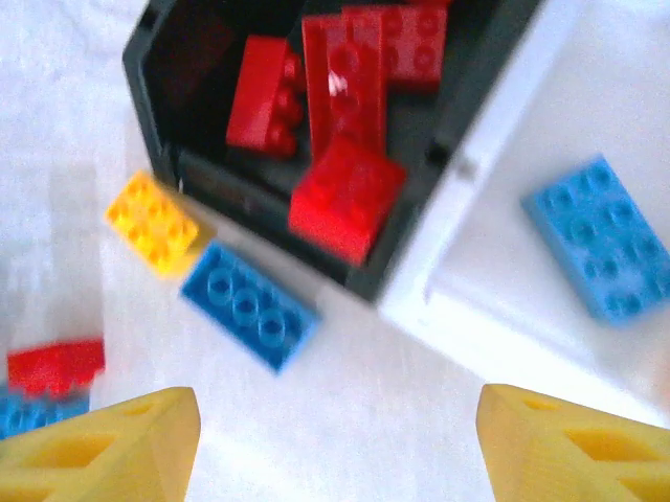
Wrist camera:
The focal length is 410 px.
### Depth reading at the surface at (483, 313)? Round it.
15 cm

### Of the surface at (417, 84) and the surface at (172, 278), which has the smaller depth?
The surface at (417, 84)

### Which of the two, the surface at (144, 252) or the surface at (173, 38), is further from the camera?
The surface at (144, 252)

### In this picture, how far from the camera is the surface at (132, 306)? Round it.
23 cm

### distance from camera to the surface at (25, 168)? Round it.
25 cm

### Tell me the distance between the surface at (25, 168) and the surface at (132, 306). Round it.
11 cm

